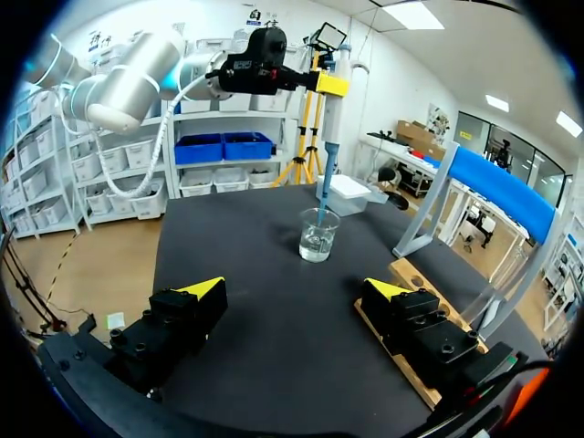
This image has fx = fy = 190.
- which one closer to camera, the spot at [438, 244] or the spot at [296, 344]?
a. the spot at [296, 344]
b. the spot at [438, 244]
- a.
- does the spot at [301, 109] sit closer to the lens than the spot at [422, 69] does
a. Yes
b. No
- a.
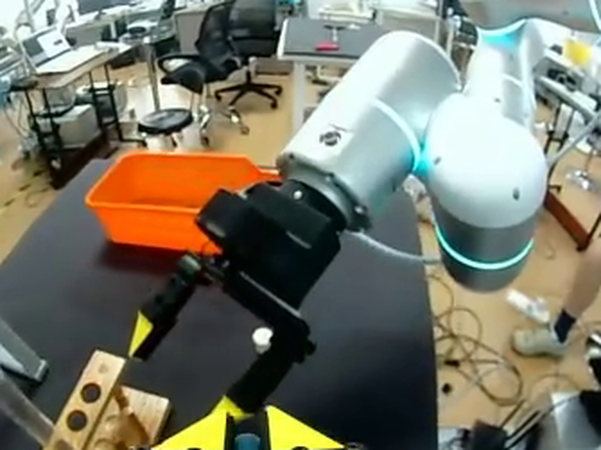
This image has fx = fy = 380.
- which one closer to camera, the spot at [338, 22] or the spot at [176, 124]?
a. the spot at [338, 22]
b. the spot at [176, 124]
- b.
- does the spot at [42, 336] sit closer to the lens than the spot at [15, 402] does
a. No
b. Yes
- a.
